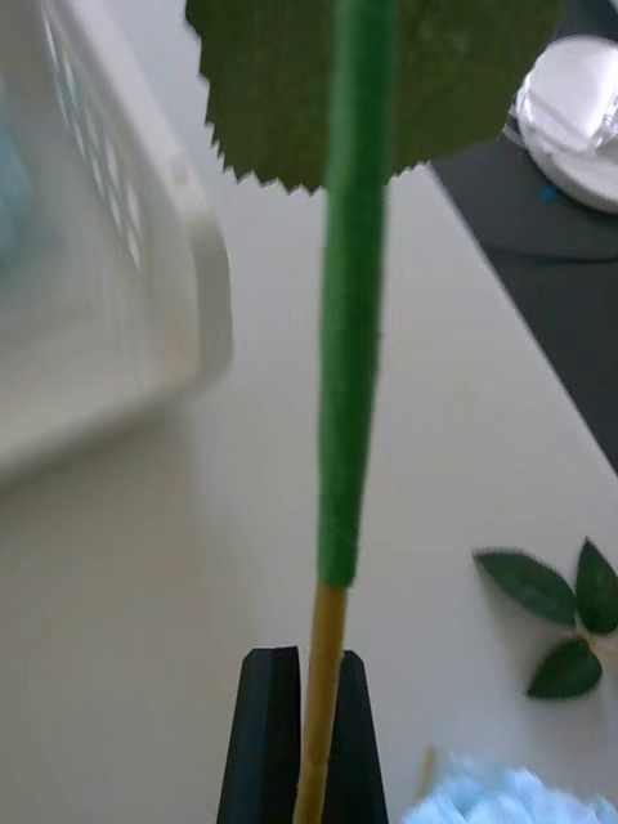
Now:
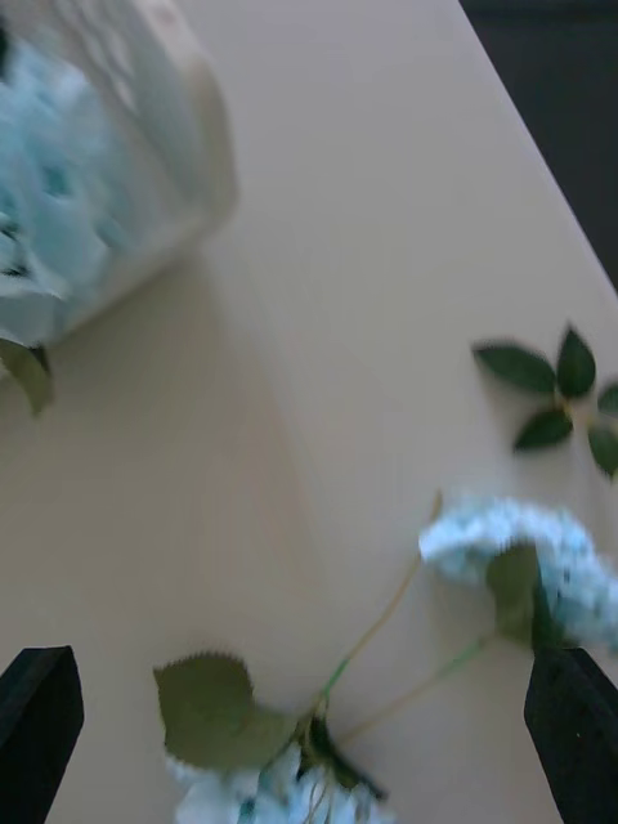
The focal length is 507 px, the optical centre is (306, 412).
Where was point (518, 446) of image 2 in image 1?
[532, 689]
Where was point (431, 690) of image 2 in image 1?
out of view
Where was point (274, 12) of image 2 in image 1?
[292, 208]
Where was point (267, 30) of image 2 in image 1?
[283, 220]
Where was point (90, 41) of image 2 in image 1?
[109, 206]
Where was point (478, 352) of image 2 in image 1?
[480, 559]
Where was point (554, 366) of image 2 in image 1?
[572, 588]
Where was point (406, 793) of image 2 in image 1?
out of view
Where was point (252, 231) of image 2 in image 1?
[239, 397]
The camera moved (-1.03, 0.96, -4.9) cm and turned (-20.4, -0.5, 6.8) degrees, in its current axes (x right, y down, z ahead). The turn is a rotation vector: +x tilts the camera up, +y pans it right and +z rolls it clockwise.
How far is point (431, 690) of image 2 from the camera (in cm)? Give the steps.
Same point in image 1: out of view, so can't triangulate
Depth: about 41.5 cm
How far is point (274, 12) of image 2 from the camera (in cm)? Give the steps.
Same point in image 1: (292, 208)
Lens distortion: too large to triangulate
Depth: about 33.4 cm
